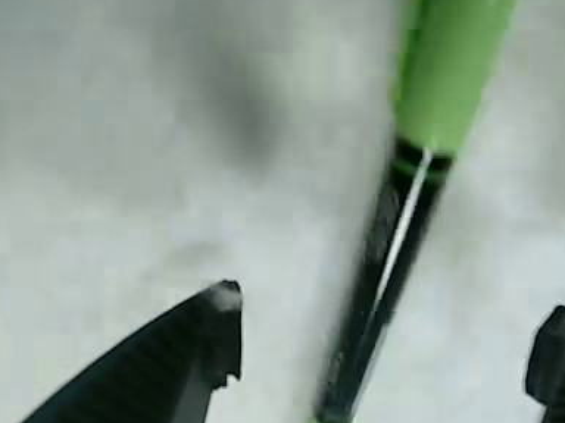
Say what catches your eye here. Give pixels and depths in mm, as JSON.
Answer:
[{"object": "green pen", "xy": [462, 3], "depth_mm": 121}]

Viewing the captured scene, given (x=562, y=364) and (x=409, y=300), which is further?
(x=409, y=300)

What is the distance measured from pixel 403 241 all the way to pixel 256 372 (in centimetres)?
7.1

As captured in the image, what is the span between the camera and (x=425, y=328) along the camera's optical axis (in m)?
0.181

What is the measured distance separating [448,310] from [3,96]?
0.402 feet

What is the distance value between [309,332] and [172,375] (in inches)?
3.36

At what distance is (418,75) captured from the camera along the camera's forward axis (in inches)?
5.23

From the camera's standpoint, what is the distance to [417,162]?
0.478 feet

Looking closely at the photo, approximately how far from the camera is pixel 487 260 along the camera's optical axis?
0.164 m

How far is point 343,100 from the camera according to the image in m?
0.144

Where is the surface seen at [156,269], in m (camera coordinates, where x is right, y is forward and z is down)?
(-0.034, 0.180, 0.016)

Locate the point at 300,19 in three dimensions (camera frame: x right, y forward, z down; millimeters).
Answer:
(4, 135, -39)

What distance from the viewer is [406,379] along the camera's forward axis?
0.640 ft

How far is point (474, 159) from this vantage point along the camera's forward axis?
5.83 inches

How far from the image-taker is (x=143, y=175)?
16.2cm

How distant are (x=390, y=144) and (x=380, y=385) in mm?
83
